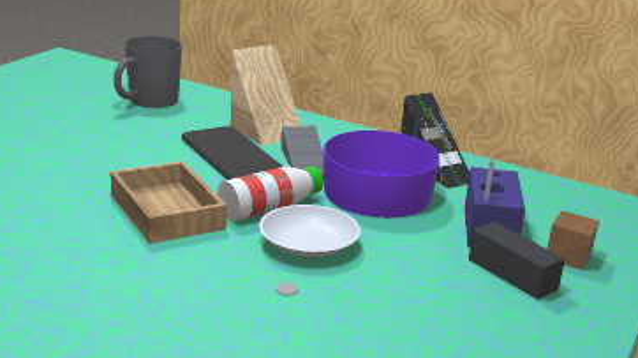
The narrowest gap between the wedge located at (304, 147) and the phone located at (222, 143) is 10 mm.
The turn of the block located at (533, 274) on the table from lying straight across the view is 51 deg.
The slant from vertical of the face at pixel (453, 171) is 53 deg.
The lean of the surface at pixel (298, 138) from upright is 70 deg.
